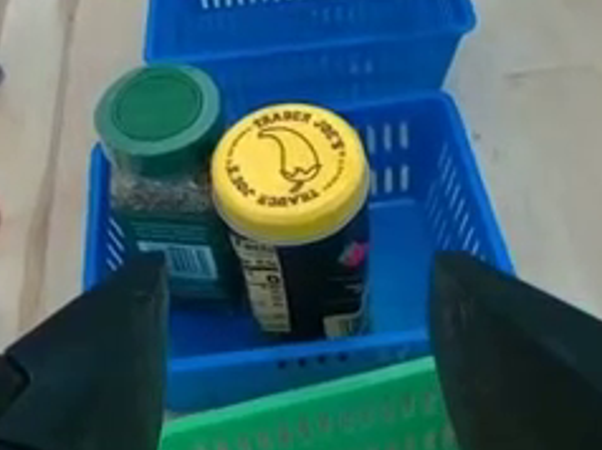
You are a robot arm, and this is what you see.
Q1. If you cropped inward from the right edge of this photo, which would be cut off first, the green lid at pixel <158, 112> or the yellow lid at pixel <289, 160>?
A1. The yellow lid.

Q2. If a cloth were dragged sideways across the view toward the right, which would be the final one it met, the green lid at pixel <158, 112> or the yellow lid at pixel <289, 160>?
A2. The yellow lid.

